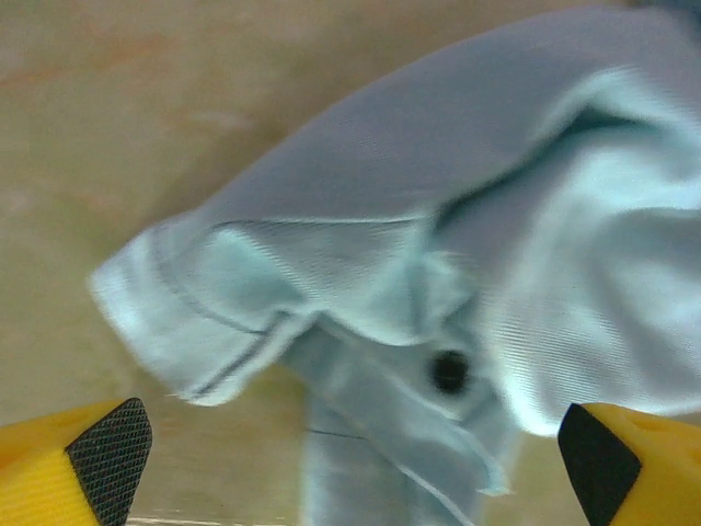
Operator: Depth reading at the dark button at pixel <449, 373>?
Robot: About 20 cm.
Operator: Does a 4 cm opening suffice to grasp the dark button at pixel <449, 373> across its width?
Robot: yes
